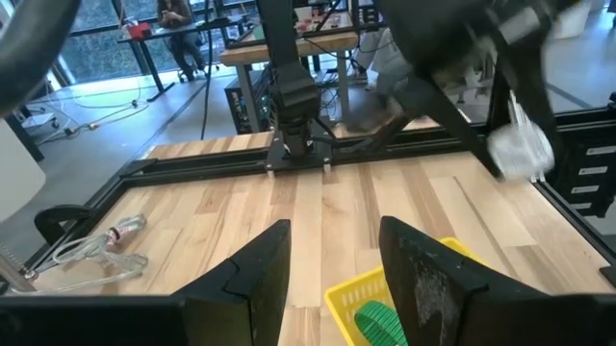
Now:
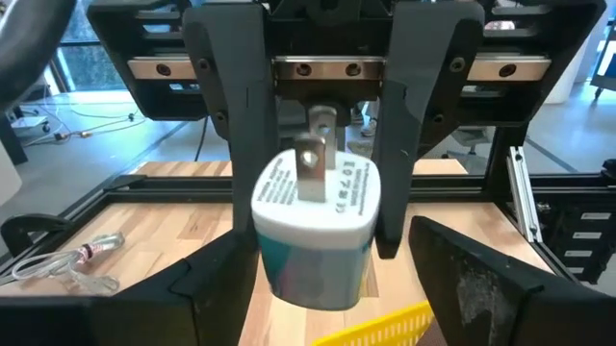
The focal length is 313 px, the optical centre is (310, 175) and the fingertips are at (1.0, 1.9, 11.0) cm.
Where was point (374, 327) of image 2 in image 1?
[371, 277]
